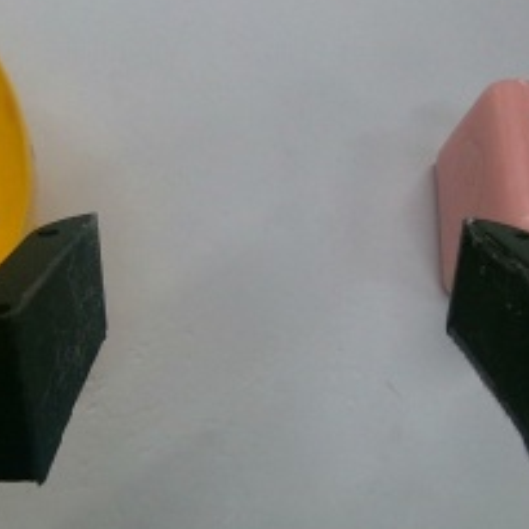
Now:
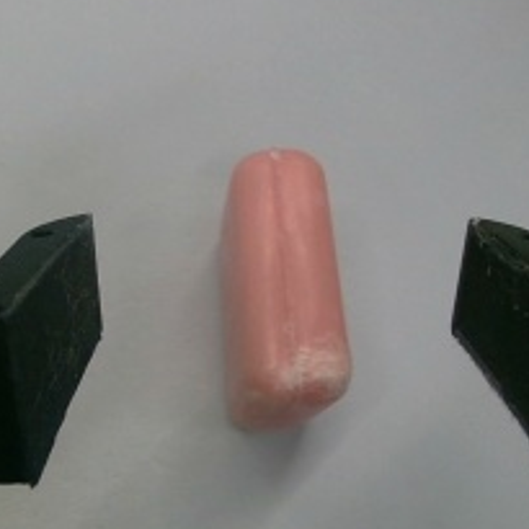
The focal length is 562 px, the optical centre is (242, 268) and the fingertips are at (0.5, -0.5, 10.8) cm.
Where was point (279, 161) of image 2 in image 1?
[524, 88]
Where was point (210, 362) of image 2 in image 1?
[424, 248]
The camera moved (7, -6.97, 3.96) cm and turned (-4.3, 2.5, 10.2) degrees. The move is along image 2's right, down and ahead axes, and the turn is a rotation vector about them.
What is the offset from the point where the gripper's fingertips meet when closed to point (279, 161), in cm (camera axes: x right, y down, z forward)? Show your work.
Same point in image 1: (524, 88)
Lens distortion: small
With the camera's turn undone = (524, 88) rotated by (4.3, -2.5, -10.2) degrees = (462, -2)
Disparity in x = 462 - 279 = 183 px
Pixels from centre = 462 - 242 = 220 px
Depth = (focal length · move right - pixels from centre · move ahead) / disparity = (562 · 7 - 220 · 3.96) / 183 = (3934 - 871.2) / 183 = 3062.8 / 183 = 16.7 cm
Right of the camera = (x - centre x) · depth / focal length = (279 - 242) · 16.7 / 562 = 1.1 cm
Down from the camera = (y - centre y) · depth / focal length = (161 - 268) · 16.7 / 562 = -3.2 cm
Offset = (right, down, depth) - fingertips = (1.1, -3.2, 16.7) - (0.5, -0.5, 10.8) = (0.6, -2.7, 5.9) cm
Is that point where the fingertips would close? no
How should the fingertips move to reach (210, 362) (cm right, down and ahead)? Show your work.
Same point in image 1: (424, 248)
Lens distortion: small
With the camera's turn undone = (424, 248) rotated by (4.3, -2.5, -10.2) degrees = (389, 177)
Disparity in y = 177 - 362 = -185 px
Pixels from centre = 177 - 268 = -91 px
Depth = (focal length · move down - pixels from centre · move ahead) / disparity = (562 · (-6.97) - (-91) · 3.96) / (-185) = (-3917.14 - (-360.36)) / (-185) = -3556.78 / (-185) = 19.2 cm
Right of the camera = (x - centre x) · depth / focal length = (210 - 242) · 19.2 / 562 = -1.1 cm
Down from the camera = (y - centre y) · depth / focal length = (362 - 268) · 19.2 / 562 = 3.2 cm
Offset = (right, down, depth) - fingertips = (-1.1, 3.2, 19.2) - (0.5, -0.5, 10.8) = (-1.6, 3.7, 8.4) cm
Is that point where the fingertips would close? no
